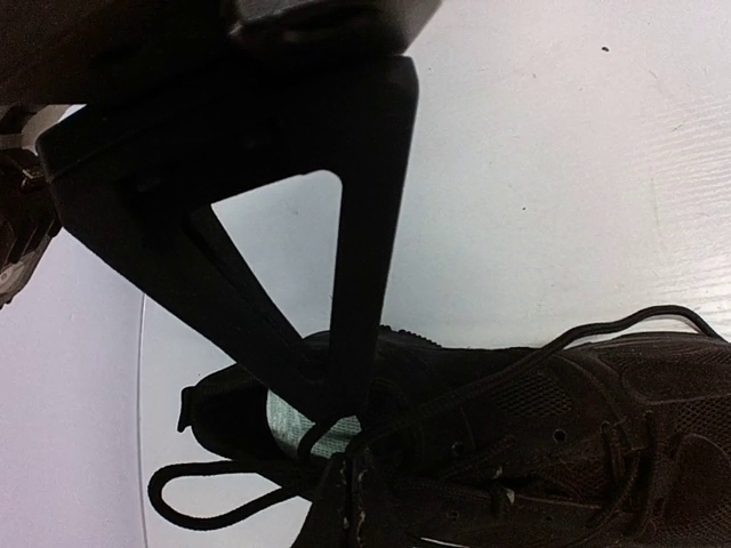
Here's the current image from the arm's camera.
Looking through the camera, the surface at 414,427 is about 11.0 centimeters away.
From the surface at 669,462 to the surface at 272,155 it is 13.1 centimeters.
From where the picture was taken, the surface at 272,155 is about 5.5 centimeters away.
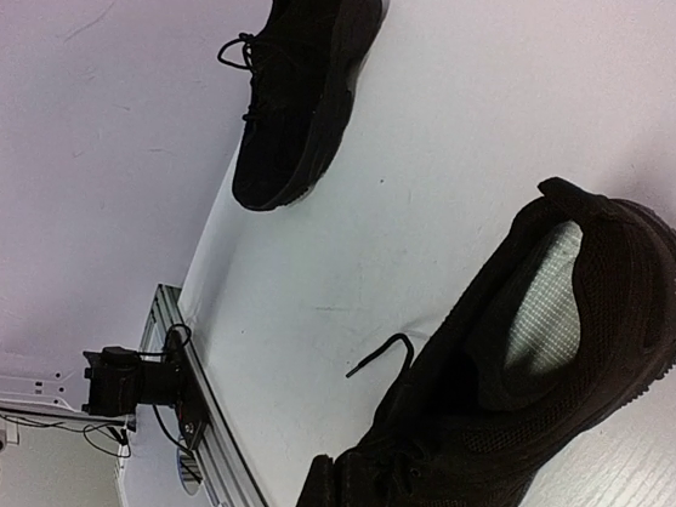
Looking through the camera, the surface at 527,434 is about 12.6 centimeters away.
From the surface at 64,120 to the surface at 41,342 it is 38.8 centimeters.
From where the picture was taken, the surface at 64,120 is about 48.6 centimeters away.
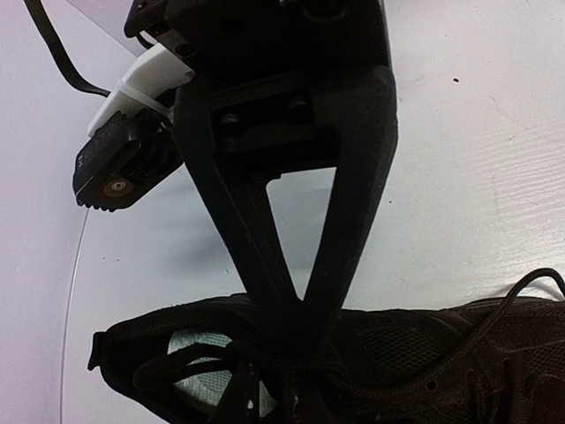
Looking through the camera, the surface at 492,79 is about 17.4 centimeters away.
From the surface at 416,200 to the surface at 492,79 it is 11.9 centimeters.
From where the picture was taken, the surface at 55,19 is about 42.2 centimeters away.
